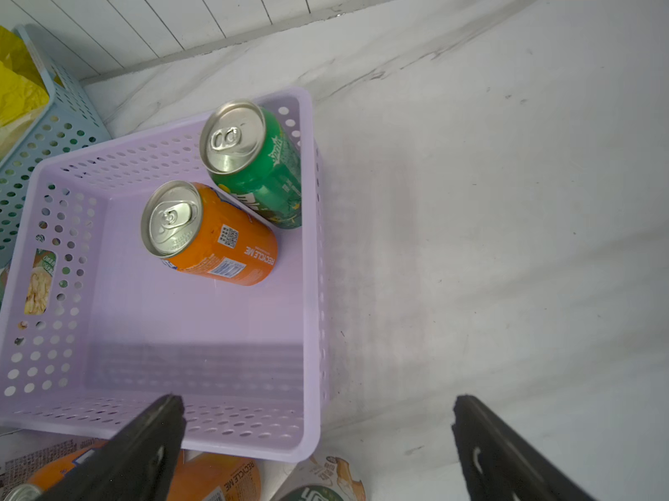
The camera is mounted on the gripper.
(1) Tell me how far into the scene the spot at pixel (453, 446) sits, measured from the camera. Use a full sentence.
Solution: The spot at pixel (453, 446) is at a depth of 0.223 metres.
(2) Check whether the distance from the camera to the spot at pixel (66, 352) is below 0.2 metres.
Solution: No
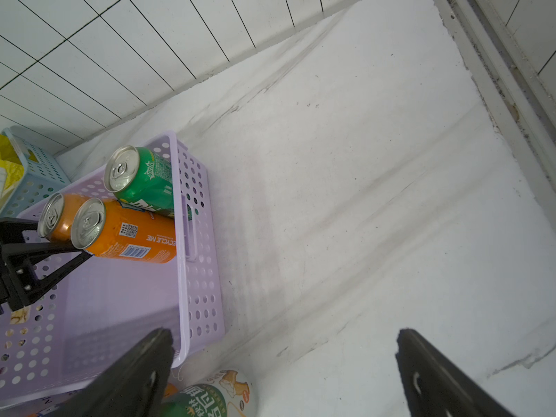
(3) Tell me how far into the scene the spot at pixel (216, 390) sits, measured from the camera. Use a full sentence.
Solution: The spot at pixel (216, 390) is at a depth of 0.224 metres.
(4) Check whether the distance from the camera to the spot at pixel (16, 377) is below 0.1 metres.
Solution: No
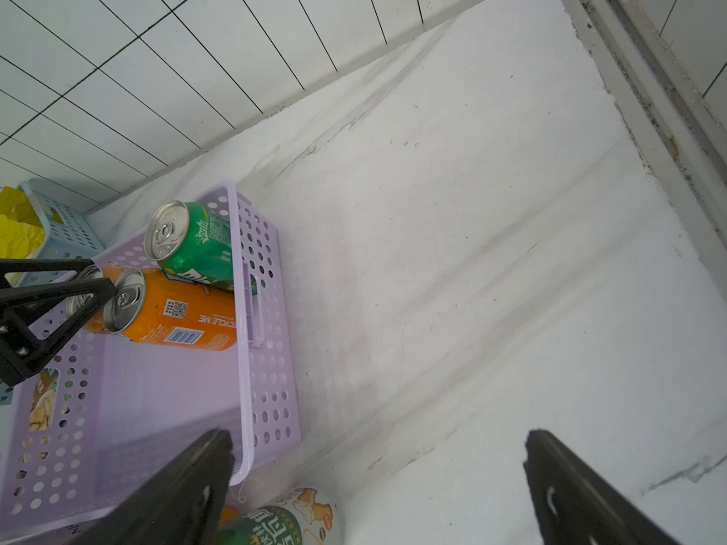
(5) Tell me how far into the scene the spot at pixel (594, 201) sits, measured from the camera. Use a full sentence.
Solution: The spot at pixel (594, 201) is at a depth of 0.247 metres.
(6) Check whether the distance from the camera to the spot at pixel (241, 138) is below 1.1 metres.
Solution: Yes
